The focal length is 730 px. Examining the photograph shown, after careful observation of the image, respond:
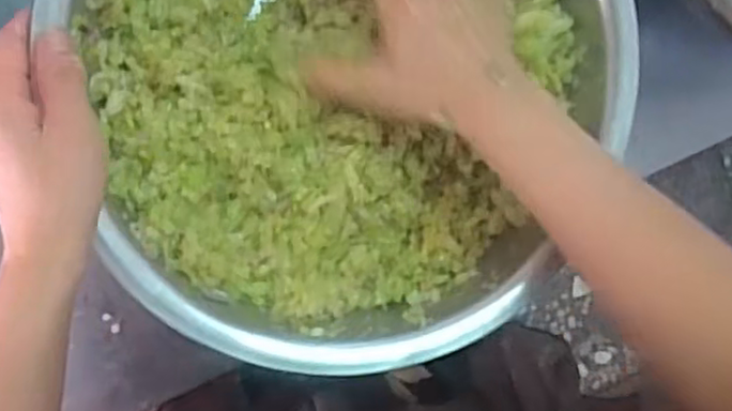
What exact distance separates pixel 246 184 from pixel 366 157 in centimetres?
7.6

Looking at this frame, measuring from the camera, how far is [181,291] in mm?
408

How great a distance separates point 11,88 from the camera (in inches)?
13.42

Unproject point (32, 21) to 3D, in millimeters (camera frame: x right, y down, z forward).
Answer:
(-170, -93, 354)

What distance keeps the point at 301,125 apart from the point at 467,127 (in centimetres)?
10.6

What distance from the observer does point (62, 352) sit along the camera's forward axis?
0.352 m

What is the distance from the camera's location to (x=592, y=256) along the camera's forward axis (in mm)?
382

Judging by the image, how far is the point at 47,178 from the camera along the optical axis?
1.113ft

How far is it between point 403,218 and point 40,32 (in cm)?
23.9

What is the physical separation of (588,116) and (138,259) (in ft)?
0.938

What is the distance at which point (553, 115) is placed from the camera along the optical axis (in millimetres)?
396

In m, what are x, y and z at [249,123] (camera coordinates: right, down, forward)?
(-0.072, -0.051, 0.436)

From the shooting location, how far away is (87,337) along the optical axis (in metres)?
0.488

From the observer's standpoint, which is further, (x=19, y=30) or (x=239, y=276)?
(x=239, y=276)

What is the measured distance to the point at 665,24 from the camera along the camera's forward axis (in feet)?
1.794

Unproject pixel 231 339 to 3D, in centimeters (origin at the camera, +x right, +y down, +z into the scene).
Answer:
(-7.6, 7.4, 41.0)

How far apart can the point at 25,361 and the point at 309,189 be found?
0.618 feet

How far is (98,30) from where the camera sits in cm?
40.9

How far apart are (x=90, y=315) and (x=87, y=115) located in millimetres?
185
